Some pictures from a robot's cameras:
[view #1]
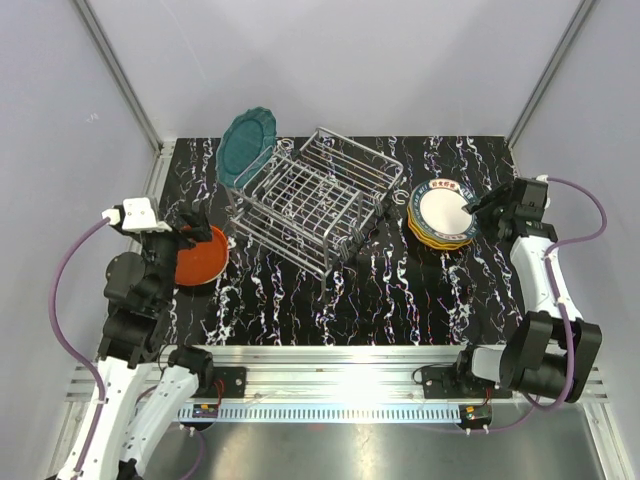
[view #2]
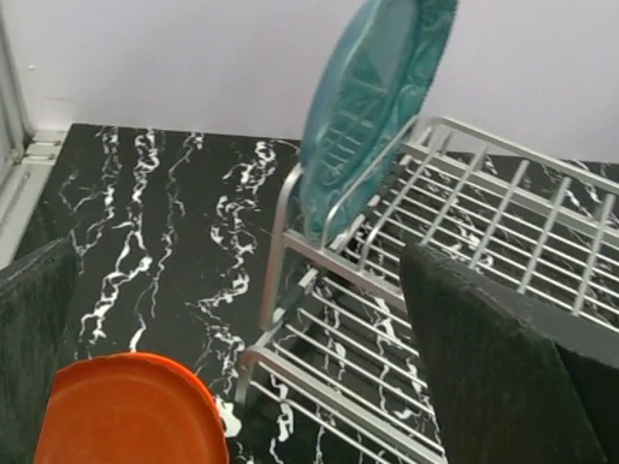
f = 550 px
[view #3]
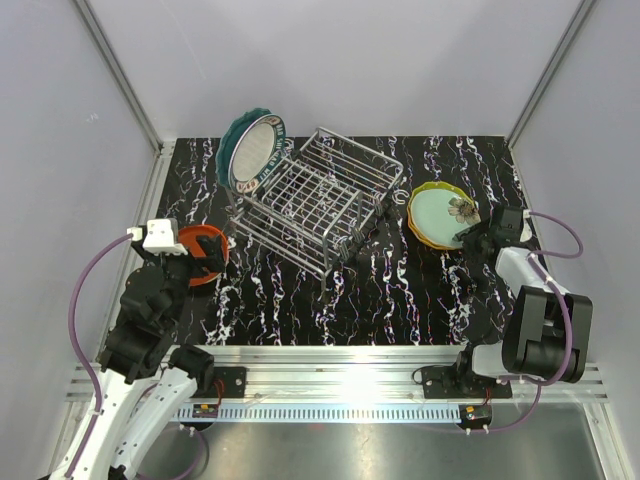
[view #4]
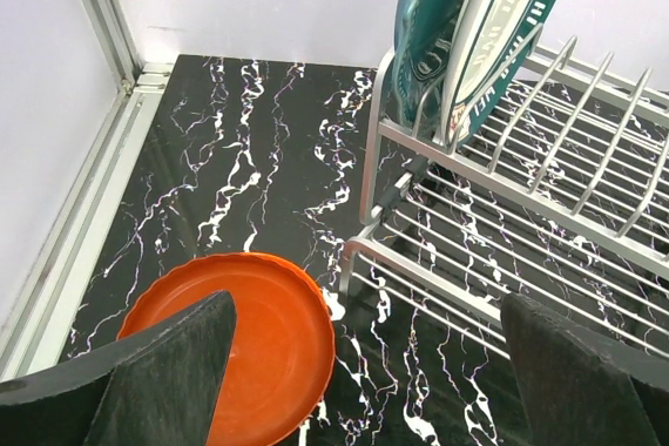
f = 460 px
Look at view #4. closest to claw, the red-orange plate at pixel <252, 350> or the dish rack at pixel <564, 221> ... The dish rack
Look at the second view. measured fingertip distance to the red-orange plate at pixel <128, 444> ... 0.35 m
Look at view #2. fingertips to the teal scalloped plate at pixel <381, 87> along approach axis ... 0.23 m
